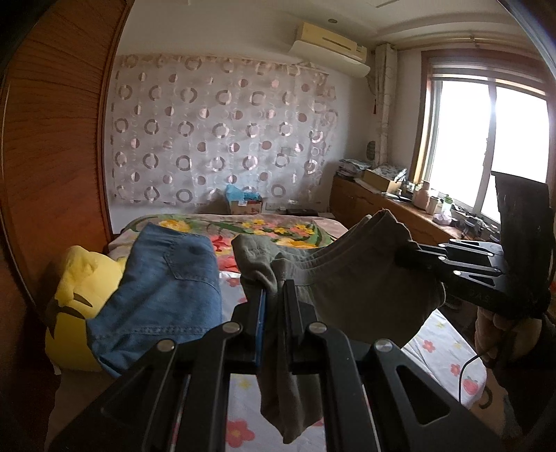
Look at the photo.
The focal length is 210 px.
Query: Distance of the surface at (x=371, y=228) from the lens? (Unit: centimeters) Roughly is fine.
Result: The camera is 20 cm from the surface at (x=371, y=228).
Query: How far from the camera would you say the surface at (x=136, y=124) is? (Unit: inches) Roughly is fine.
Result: Maybe 56 in.
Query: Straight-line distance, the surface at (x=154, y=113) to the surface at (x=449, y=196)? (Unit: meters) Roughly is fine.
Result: approx 2.58 m
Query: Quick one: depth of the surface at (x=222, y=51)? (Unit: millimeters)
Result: 1370 mm, roughly.
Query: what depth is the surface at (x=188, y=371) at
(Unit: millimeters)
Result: Its depth is about 62 mm.
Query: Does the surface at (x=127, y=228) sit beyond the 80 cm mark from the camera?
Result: Yes
